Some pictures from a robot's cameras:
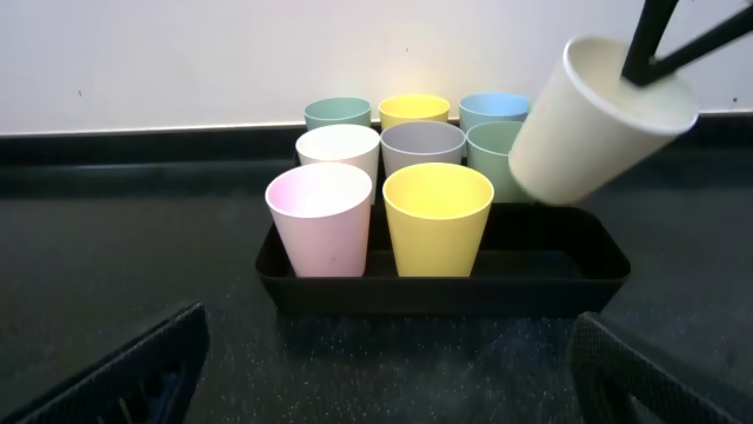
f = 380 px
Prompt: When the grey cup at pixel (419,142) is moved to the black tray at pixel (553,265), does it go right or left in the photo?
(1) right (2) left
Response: 1

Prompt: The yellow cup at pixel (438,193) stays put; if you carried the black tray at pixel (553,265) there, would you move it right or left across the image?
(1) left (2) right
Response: 1

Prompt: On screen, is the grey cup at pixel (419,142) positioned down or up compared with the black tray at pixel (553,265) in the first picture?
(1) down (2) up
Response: 2

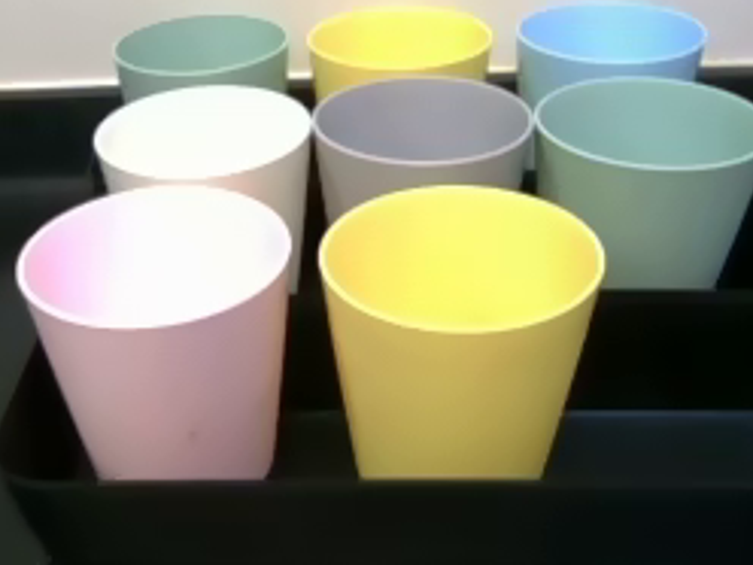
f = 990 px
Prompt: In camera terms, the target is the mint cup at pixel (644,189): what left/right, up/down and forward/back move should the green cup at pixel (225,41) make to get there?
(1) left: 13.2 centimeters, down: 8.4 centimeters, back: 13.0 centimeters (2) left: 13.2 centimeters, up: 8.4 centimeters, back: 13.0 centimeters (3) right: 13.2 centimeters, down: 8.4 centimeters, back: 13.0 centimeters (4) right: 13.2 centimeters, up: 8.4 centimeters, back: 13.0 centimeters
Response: 3

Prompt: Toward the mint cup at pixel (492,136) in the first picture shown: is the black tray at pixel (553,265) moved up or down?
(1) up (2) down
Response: 1

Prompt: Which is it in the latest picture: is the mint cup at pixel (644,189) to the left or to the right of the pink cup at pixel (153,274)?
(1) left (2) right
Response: 2

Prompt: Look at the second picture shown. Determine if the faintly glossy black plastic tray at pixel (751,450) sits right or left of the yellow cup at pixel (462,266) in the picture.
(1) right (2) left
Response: 1

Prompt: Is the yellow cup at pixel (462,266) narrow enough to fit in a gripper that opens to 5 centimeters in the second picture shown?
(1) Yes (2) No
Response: 2

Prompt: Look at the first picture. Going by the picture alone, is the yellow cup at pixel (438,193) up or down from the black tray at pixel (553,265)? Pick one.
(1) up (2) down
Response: 1

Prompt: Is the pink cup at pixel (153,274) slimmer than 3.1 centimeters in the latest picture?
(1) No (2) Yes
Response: 1

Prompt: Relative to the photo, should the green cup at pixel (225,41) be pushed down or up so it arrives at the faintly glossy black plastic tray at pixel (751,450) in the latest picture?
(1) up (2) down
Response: 2

